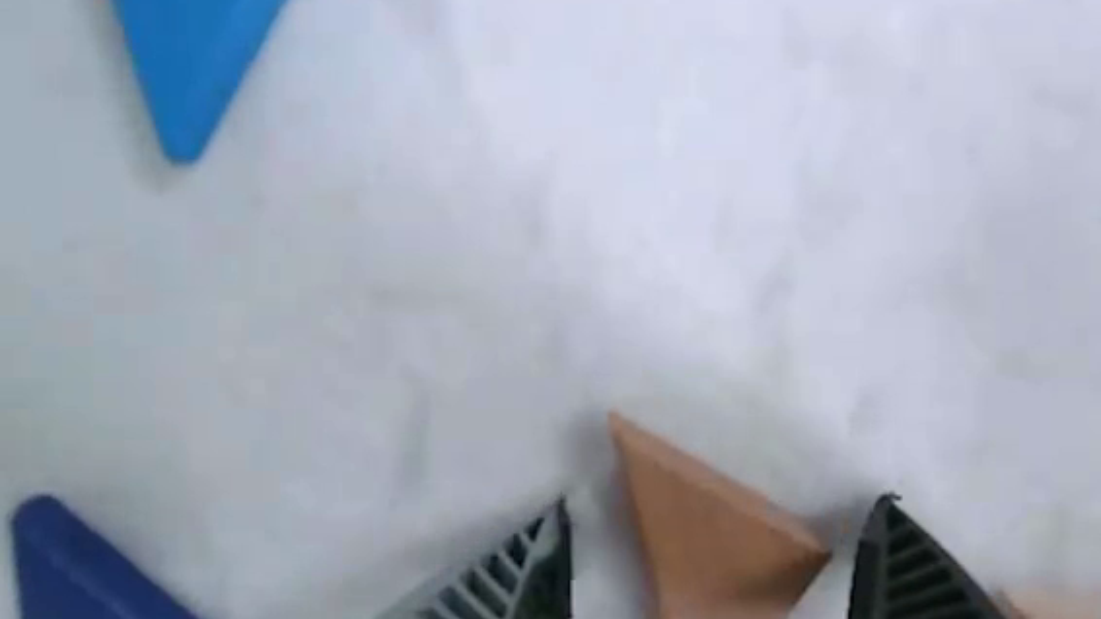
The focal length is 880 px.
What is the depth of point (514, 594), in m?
0.100
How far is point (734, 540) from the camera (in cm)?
11.0
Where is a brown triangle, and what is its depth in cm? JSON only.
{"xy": [732, 561], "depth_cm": 11.1}
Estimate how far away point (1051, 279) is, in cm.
11.2
